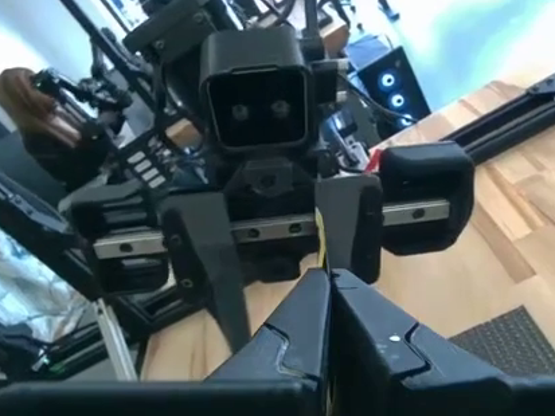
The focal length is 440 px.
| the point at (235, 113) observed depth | 20 cm |
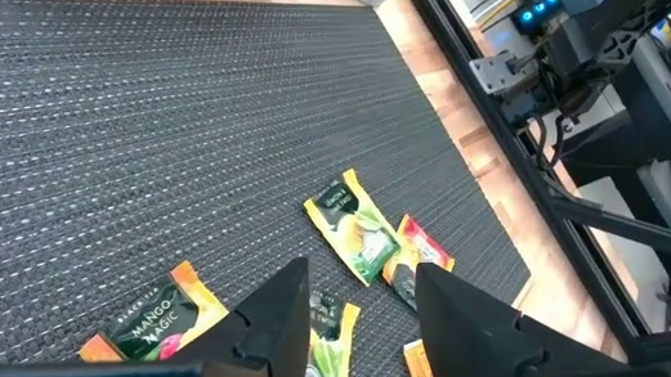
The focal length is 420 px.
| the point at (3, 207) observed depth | 19 cm |
